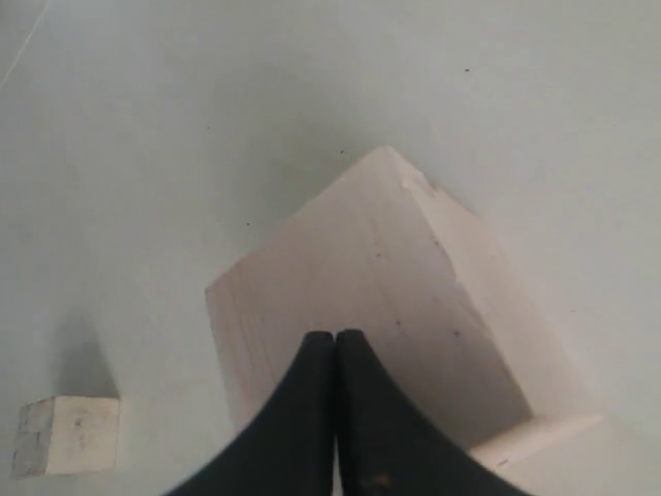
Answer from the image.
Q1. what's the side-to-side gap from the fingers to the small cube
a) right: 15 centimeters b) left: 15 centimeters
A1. b) left: 15 centimeters

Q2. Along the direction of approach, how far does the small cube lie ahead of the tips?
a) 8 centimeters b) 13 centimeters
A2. b) 13 centimeters

